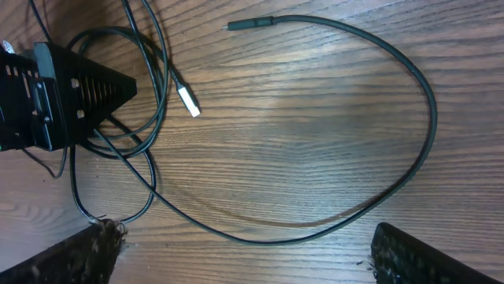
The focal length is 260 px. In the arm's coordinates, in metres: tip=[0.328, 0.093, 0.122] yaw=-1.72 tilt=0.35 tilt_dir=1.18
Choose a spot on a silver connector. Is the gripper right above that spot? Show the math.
Silver connector: at (193, 109)
Where the gripper would land: (304, 133)
Gap right in the image ≈ -0.102 m
Gap up in the image ≈ 0.013 m
Image right, in the arm's axes = (cos(yaw), sin(yaw)) = (cos(-1.72), sin(-1.72)) = (-0.149, -0.989)
Image up, in the arm's axes = (-sin(yaw), cos(yaw)) = (0.989, -0.149)
Move = gap right · image right + gap up · image up = -0.102 · (-0.149, -0.989) + 0.013 · (0.989, -0.149) = (0.028, 0.099) m
Target = tip + move = (0.328, 0.093) + (0.028, 0.099) = (0.356, 0.192) m
Length of the move = √(0.028² + 0.099²) = 0.103 m
Lined up (within 0.02 m)? 0.103 ≥ 0.02, so no
